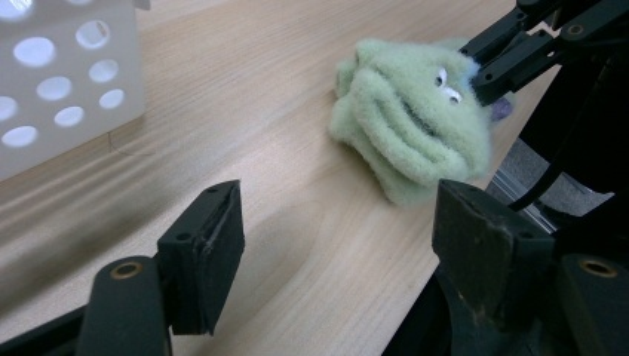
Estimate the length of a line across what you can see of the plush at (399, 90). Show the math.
Physical size ~ 8.8 cm
Opposite edges: (357, 44), (479, 176)
Apparent size = sqrt((479 - 357)**2 + (176 - 44)**2) = 180 px
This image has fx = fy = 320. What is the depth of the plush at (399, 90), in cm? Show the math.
Distance = focal length * physical size / apparent size = 320 * 8.8 / 180 = 15.6 cm
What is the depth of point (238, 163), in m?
0.150
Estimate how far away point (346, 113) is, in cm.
16.5
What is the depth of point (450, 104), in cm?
14.2
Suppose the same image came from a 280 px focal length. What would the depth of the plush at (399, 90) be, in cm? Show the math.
Distance = focal length * physical size / apparent size = 280 * 8.8 / 180 = 13.7 cm
